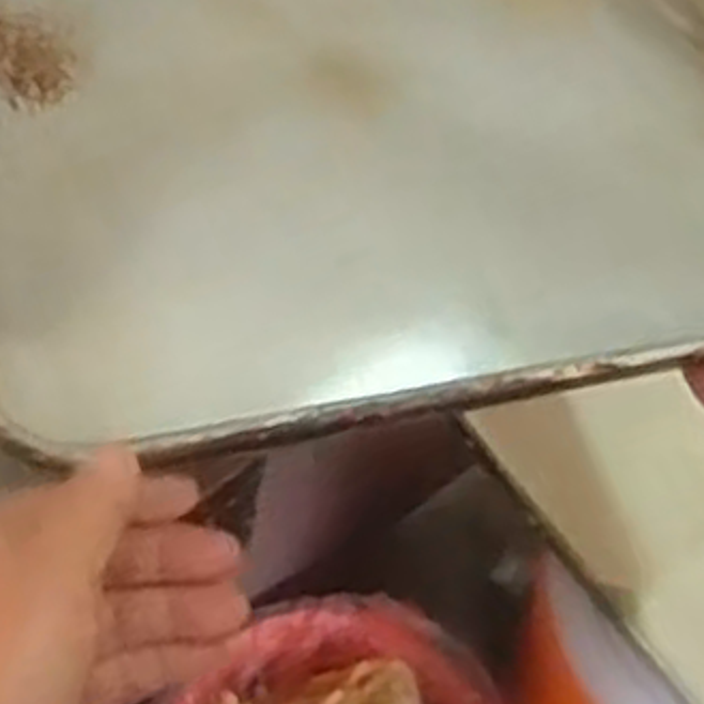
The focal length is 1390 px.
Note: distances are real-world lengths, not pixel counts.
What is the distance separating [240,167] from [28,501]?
0.703 feet

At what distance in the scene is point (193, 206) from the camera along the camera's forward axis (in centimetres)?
55.4

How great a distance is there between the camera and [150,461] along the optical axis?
429 millimetres

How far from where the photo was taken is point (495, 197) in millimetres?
590

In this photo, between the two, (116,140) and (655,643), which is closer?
(116,140)

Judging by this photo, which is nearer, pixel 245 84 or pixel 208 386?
pixel 208 386

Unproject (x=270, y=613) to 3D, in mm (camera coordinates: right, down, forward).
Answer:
(-70, 219, 1214)

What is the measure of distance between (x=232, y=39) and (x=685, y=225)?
0.218 metres

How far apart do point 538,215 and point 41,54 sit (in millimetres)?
229

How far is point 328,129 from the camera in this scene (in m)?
0.597

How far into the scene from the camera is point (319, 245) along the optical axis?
552mm

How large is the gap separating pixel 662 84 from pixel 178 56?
23.1 cm

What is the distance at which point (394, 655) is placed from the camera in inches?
46.92

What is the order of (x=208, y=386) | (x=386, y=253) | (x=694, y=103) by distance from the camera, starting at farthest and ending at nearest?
(x=694, y=103), (x=386, y=253), (x=208, y=386)

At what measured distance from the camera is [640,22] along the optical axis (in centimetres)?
70.0

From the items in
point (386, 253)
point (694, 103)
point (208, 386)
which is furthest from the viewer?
point (694, 103)

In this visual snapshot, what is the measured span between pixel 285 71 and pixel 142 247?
0.133m

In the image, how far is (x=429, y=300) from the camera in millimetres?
539

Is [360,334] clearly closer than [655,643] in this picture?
Yes

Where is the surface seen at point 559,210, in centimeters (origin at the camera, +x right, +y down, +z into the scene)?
(8.7, -6.0, 59.1)

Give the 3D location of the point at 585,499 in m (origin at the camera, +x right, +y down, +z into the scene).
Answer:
(0.119, 0.074, 0.742)

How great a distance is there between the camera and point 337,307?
1.736 ft

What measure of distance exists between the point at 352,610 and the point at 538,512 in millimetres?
505
